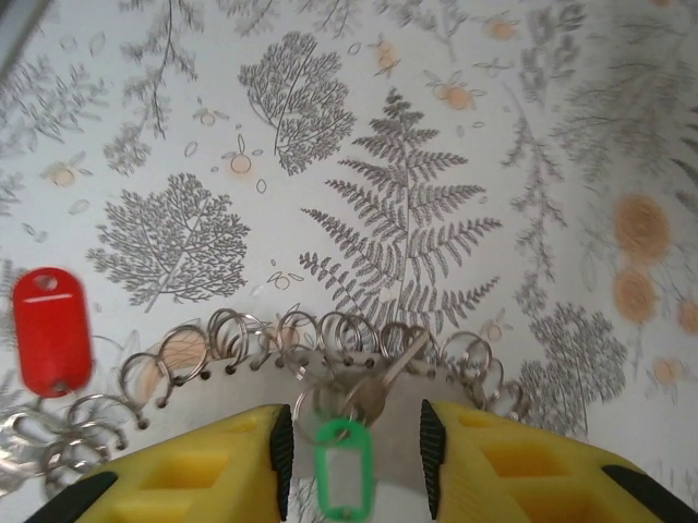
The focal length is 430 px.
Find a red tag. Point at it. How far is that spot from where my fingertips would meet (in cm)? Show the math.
Where the fingertips would meet: at (357, 423), depth ≈ 9.3 cm
Red tag: at (49, 332), depth ≈ 15.9 cm
Forward = object depth - fingertip depth = 15.9 - 9.3 = 6.6 cm
Right of the fingertips ≈ -11.5 cm
Down from the fingertips ≈ -0.8 cm
Straight-line distance = √(forward² + right² + down²) = √(6.6² + (-11.5)² + (-0.8)²) = 13.3 cm
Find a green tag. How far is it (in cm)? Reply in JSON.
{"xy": [346, 474], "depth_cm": 17.4}
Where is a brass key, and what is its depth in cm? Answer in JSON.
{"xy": [376, 396], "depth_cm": 18.3}
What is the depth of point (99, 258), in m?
0.171
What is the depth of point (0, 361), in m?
0.156
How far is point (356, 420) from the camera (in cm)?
17.6
